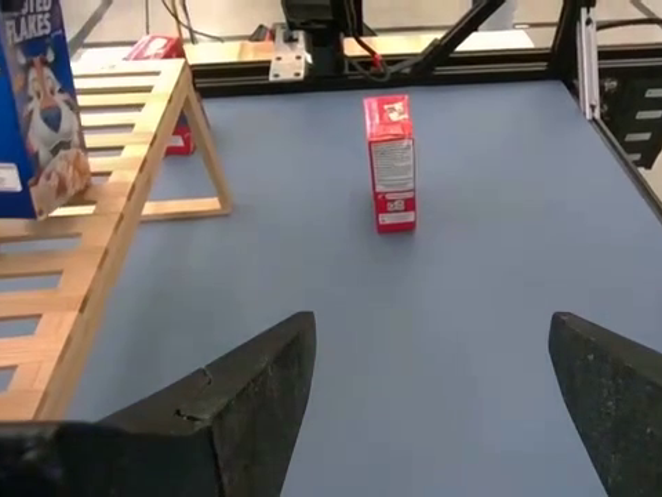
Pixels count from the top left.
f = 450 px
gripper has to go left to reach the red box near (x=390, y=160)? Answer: Yes.
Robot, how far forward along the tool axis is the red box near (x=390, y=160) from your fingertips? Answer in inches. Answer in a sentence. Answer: Ignoring sideways offset, the red box near (x=390, y=160) is ahead of the fingertips along the gripper's pointing direction by 12.0 inches.
